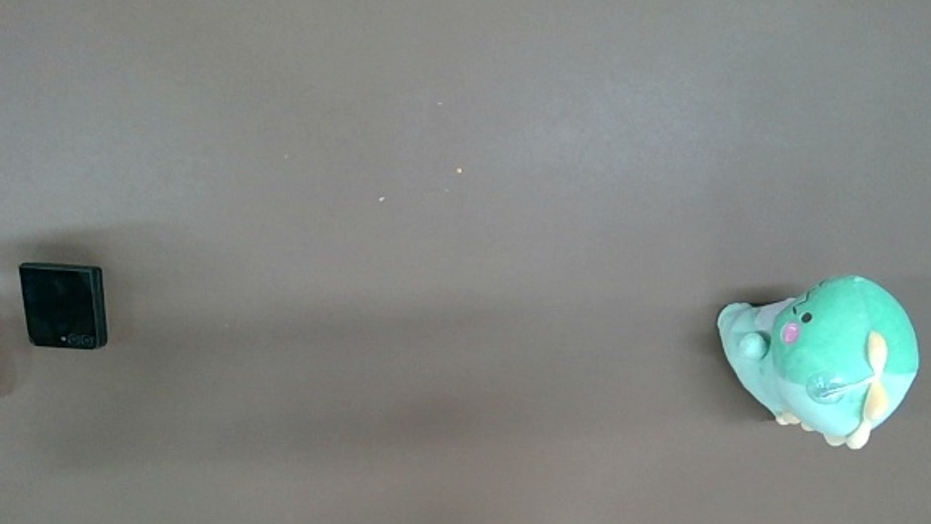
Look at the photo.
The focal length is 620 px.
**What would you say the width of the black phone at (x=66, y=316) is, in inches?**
3.0 in

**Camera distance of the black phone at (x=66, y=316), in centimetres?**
61.4 cm

